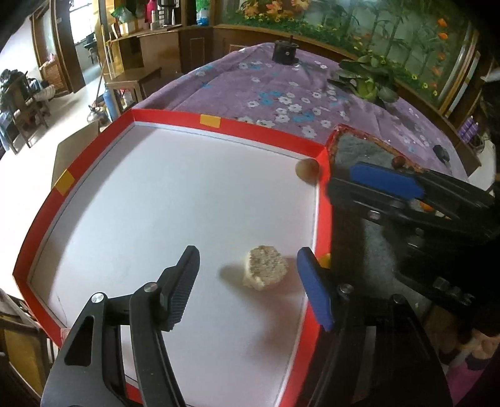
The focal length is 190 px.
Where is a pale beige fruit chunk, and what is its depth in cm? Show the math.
Pixel: (266, 267)
Edge pixels: (263, 290), (268, 245)
Size in pixels = √((268 - 263)² + (290 - 245)²) = 45 px
Physical size ≈ 3.0 cm
Distance from the camera = focal length × physical size / size in pixels = 190 × 3.0 / 45 = 12.7 cm
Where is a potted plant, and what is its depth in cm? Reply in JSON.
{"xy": [366, 78], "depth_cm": 31.0}
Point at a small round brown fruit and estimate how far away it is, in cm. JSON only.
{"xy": [307, 169], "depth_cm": 18.8}
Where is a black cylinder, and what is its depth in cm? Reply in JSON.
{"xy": [284, 51], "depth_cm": 37.8}
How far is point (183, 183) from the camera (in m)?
0.17
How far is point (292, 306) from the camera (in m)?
0.12
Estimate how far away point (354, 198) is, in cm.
9.7
